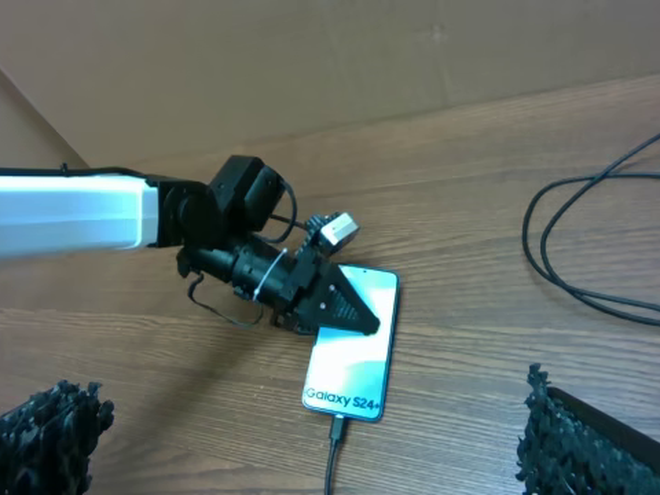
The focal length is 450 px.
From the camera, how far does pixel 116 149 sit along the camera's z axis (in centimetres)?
94.8

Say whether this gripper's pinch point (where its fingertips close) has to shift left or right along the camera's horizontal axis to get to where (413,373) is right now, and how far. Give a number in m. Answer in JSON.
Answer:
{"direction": "right", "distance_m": 0.084}

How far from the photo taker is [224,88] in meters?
0.758

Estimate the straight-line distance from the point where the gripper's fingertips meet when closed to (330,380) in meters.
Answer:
0.347

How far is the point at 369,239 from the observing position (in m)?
0.568

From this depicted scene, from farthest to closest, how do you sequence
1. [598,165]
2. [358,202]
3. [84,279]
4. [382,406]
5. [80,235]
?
[84,279], [358,202], [598,165], [382,406], [80,235]

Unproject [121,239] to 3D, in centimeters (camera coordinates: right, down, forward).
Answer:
(-16.7, -0.6, 35.1)

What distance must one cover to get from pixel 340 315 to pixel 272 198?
0.465 ft

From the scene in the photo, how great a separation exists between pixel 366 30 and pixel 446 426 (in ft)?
1.699

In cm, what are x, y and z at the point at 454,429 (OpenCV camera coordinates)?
(10.8, 15.8, 39.1)

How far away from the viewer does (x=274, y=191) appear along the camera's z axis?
47.3 centimetres

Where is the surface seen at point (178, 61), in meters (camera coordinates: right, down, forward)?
(-0.255, -0.312, 0.736)

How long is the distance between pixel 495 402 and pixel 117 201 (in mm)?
358

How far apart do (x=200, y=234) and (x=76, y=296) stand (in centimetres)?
45.1

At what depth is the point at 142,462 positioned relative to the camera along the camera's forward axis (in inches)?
18.90

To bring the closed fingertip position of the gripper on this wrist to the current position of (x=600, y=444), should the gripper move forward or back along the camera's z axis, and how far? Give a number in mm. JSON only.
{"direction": "back", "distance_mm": 21}

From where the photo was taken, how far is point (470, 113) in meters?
0.655

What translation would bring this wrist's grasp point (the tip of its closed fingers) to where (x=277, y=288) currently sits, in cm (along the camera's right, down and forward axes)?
(-4.8, 0.4, 33.4)

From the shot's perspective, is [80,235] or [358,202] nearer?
[80,235]

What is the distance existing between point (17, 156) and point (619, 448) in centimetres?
115.4

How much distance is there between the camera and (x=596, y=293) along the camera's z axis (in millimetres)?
419

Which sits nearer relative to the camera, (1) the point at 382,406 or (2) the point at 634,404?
(2) the point at 634,404

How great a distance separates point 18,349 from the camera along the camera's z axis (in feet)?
2.269

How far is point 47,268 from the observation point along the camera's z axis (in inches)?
32.13

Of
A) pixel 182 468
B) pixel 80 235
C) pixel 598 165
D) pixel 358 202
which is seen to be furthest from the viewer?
pixel 358 202

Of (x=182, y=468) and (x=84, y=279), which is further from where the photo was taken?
(x=84, y=279)

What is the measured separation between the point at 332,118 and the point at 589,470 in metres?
0.723
